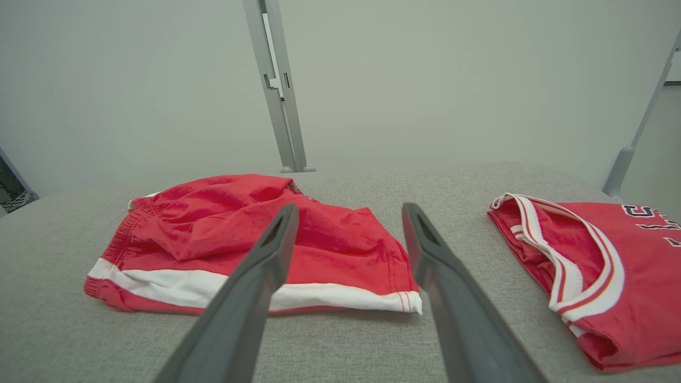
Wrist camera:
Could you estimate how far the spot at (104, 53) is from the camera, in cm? approximately 66.3cm
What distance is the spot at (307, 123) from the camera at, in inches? approximately 28.7in
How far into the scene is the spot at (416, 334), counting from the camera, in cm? approximately 19.9cm
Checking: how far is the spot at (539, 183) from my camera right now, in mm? approximately 378mm
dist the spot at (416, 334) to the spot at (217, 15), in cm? approximately 75.5cm
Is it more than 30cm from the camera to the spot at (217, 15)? yes
